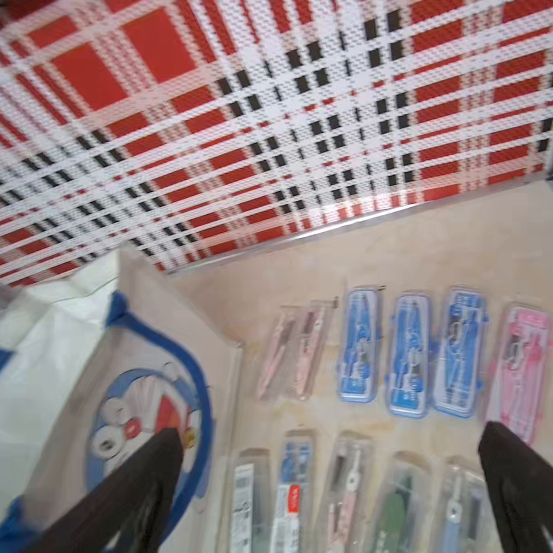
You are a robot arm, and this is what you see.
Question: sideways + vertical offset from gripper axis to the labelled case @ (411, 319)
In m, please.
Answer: 0.126 metres right, then 0.160 metres down

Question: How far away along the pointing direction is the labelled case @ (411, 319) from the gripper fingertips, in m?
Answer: around 0.302 metres

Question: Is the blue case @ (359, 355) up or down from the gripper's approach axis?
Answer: down

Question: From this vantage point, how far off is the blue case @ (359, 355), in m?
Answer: around 0.430 metres

